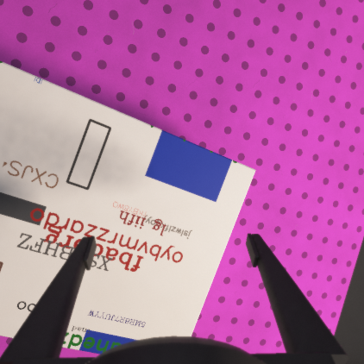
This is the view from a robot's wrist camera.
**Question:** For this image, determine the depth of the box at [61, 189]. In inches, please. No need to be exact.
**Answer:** Around 7 inches

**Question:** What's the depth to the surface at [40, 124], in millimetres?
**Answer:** Around 163 millimetres

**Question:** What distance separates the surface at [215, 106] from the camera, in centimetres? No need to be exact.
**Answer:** Around 25 centimetres

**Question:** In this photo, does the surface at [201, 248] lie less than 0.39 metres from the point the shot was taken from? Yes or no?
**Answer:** Yes

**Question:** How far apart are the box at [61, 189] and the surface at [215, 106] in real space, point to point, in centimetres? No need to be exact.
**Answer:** Around 15 centimetres

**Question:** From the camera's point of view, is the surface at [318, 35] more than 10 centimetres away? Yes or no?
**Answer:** Yes

